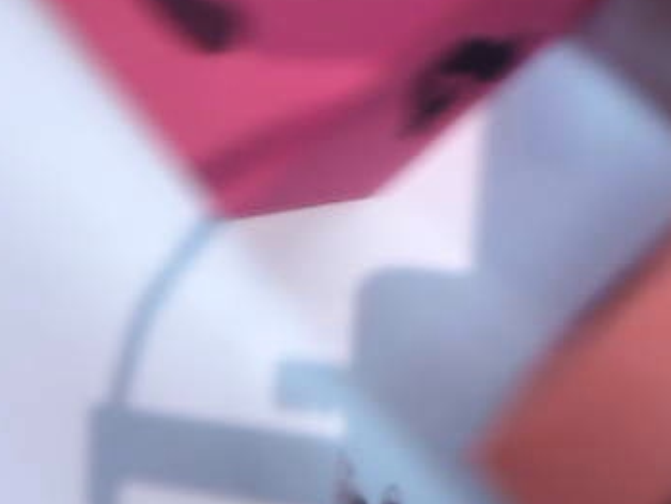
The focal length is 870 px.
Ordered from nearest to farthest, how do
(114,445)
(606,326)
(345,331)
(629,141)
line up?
1. (606,326)
2. (629,141)
3. (345,331)
4. (114,445)

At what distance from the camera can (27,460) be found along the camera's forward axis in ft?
0.584

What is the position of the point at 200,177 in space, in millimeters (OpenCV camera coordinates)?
(-15, -8, 98)

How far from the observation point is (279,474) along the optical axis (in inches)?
6.19

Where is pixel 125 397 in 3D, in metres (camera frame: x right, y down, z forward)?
(-0.037, 0.026, 0.168)

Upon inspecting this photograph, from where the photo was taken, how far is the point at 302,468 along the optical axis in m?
0.155

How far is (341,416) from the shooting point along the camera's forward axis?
0.151m

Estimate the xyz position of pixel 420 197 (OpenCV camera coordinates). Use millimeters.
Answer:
(14, -9, 141)

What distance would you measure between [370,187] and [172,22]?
4.5 cm

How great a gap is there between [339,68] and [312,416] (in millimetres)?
79

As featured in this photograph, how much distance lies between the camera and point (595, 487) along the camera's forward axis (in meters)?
0.084

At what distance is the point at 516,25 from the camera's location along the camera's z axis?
0.106 meters

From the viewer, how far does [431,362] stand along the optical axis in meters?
0.144

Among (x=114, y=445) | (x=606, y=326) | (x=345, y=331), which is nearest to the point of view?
(x=606, y=326)

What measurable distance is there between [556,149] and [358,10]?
0.177 feet

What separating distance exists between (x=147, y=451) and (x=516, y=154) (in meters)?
0.086

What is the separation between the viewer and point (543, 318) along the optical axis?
136 mm

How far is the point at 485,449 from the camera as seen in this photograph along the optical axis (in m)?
0.088

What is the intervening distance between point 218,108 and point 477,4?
3.0cm

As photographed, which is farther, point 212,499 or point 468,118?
point 212,499

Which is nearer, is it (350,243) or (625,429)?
(625,429)

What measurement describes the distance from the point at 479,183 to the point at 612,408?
0.198 feet
